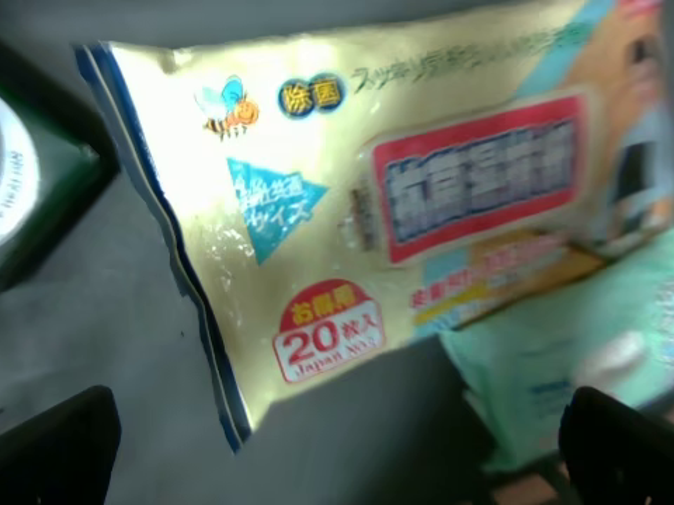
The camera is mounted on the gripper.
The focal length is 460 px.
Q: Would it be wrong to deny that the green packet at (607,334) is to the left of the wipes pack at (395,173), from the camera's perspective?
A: No
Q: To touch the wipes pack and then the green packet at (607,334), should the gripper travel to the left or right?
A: Right
